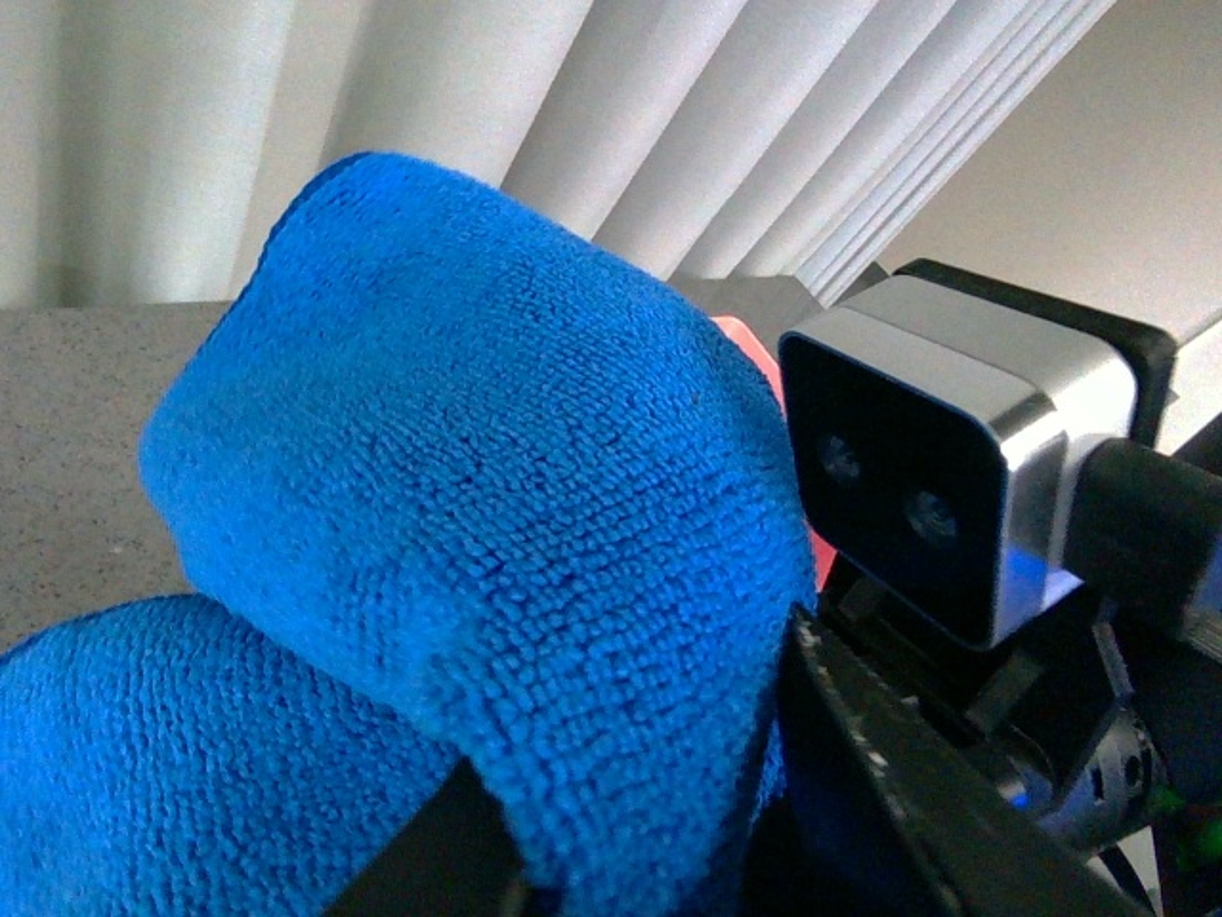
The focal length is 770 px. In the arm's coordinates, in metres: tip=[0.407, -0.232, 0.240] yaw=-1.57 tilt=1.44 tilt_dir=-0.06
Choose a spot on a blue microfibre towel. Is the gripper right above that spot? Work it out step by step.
Blue microfibre towel: at (188, 772)
Going straight down, the gripper lands at: (677, 630)
Gap right in the image ≈ -0.052 m
Gap up in the image ≈ -0.015 m
Image right, in the arm's axes = (cos(yaw), sin(yaw)) = (cos(-1.57), sin(-1.57)) = (0.001, -1.000)
Image up, in the arm's axes = (-sin(yaw), cos(yaw)) = (1.000, 0.001)
Move = gap right × image right + gap up × image up = -0.052 × (0.001, -1.000) + (-0.015) × (1.000, 0.001) = (-0.015, 0.052) m
New position = tip + move = (0.407, -0.232) + (-0.015, 0.052) = (0.392, -0.180) m
Distance to move = √((-0.015)² + 0.052²) = 0.054 m
Lined up (within 0.02 m)? 0.054 ≥ 0.02, so no
